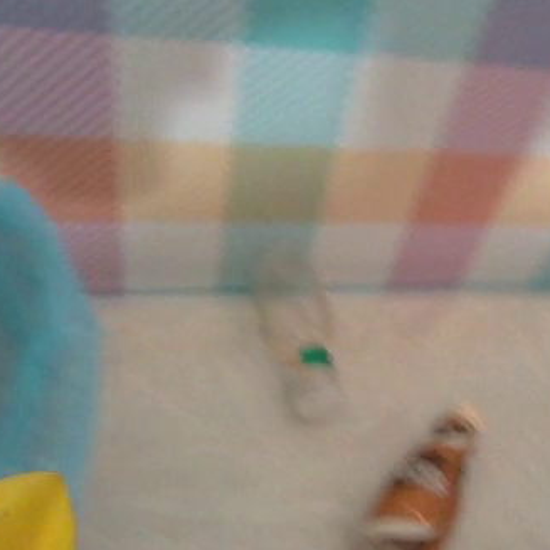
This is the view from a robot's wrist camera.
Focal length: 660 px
Operator: Is the brown bottle less than 30 in from where the fingers end?
Robot: yes
